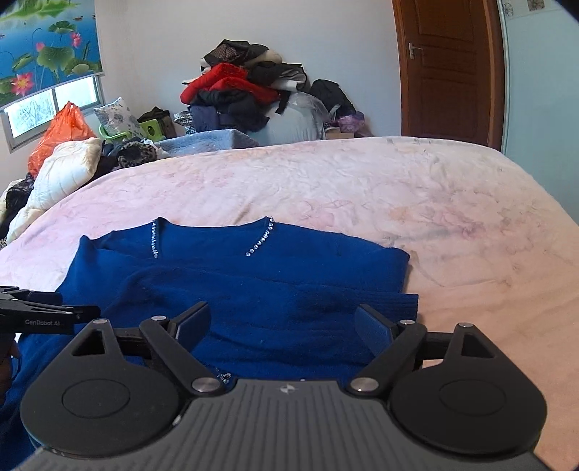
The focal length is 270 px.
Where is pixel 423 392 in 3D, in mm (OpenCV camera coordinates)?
(32, 35, 49)

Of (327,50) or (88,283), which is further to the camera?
(327,50)

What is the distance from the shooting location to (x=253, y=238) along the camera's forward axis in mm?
324

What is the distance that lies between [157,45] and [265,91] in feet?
5.285

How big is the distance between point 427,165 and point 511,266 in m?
0.287

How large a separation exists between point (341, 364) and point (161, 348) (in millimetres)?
137

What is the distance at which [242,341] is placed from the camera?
0.193 m

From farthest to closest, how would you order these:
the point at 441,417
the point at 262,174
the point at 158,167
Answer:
1. the point at 158,167
2. the point at 262,174
3. the point at 441,417

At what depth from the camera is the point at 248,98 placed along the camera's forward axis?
160.8cm

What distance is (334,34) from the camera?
5.641 feet

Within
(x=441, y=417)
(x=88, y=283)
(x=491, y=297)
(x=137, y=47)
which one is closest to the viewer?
(x=441, y=417)

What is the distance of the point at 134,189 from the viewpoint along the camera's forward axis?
572 millimetres

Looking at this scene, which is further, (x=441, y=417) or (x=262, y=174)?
(x=262, y=174)

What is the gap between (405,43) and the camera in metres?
1.585

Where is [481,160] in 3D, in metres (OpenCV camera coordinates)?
(0.414, -0.175, 0.444)

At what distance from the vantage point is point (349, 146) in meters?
0.580

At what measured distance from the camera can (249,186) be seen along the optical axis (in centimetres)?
47.4

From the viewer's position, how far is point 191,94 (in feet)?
5.581

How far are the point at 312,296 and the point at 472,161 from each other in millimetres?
474

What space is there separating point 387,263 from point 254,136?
176.8 centimetres

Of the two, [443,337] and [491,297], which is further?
[491,297]

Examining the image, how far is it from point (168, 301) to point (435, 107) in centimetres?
243.6

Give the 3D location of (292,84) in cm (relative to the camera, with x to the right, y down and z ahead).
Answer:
(4.1, -115.5, 173.0)
